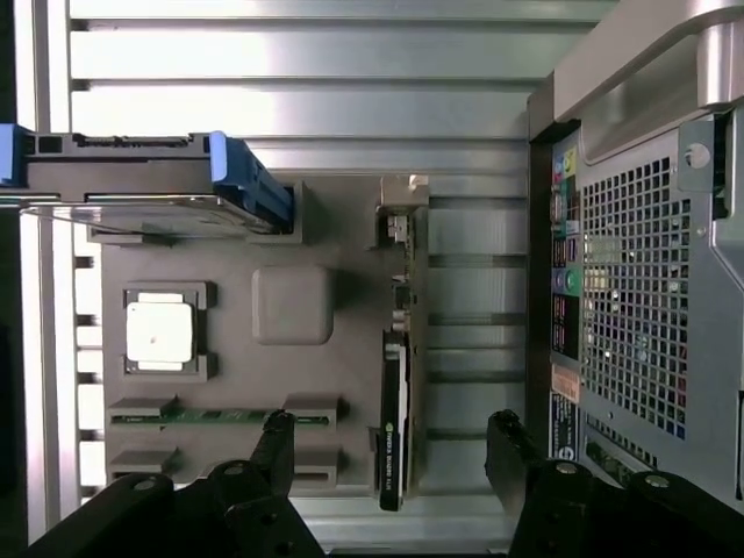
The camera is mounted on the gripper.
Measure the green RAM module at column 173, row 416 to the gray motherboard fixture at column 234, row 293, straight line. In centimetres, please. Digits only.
8.6
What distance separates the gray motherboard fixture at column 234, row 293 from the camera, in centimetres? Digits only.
30.4
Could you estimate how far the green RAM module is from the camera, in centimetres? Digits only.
28.6
